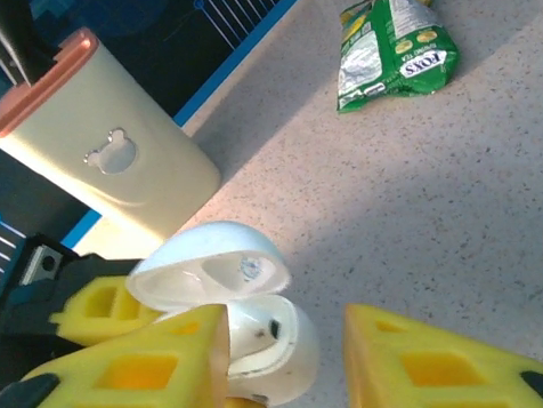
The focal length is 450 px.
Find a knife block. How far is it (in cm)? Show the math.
Pixel: (100, 162)
Edge pixels: (62, 188), (155, 103)
Size in the image = √((155 − 62)² + (188 − 103)²) = 126 px
Real size ≈ 12.1 cm
Distance from the camera = focal length × real size / size in the image = 450 × 12.1 / 126 = 43.2 cm
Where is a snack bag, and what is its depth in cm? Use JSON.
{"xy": [391, 54], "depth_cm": 44.5}
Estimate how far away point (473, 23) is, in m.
0.45
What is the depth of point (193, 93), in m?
0.73
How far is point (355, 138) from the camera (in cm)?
43.9
